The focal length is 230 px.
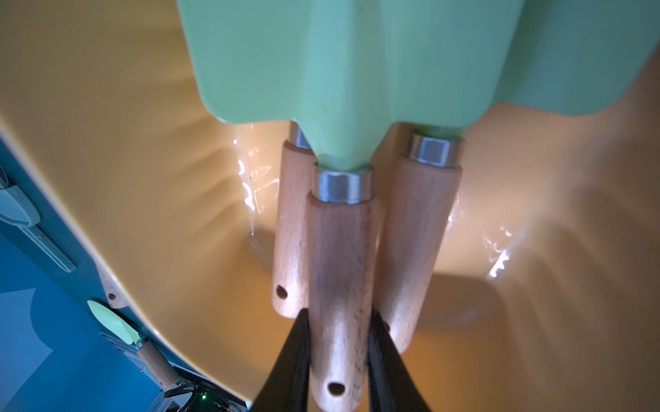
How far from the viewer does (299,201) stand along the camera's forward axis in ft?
0.28

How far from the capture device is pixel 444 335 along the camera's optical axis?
4.70 inches

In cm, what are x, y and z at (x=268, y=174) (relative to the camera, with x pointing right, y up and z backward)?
(-3.1, 1.0, -11.7)

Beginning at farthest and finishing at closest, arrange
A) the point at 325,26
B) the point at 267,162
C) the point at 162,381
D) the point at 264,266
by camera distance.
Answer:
1. the point at 162,381
2. the point at 264,266
3. the point at 267,162
4. the point at 325,26

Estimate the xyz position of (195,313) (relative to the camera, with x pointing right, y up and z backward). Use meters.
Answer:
(-0.063, -0.052, -0.108)

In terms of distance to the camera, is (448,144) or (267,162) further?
(267,162)

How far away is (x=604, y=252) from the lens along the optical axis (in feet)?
0.23

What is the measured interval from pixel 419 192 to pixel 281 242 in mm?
57

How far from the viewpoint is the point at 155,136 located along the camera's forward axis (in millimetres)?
78

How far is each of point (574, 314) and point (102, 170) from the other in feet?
0.50

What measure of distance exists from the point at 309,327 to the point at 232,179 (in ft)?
0.24

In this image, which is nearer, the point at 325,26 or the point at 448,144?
the point at 325,26

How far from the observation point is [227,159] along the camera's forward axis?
110 millimetres

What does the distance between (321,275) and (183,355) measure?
87 millimetres

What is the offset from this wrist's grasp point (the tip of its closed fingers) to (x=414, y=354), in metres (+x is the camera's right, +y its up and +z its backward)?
(0.038, -0.026, -0.025)

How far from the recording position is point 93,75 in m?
0.06

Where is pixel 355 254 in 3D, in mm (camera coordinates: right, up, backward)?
(7, -16, -65)

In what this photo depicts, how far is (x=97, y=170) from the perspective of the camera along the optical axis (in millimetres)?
66

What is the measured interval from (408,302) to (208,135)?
0.10 m

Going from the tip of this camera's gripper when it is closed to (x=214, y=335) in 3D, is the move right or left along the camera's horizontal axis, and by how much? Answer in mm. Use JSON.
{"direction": "left", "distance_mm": 61}

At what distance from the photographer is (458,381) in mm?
104

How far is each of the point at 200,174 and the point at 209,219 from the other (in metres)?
0.02

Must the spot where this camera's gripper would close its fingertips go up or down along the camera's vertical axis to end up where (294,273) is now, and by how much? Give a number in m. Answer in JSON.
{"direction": "up", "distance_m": 0.020}

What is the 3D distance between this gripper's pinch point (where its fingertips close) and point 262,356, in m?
0.05

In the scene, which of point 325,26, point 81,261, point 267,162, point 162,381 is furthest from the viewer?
point 162,381

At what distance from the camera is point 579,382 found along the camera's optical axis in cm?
7.0
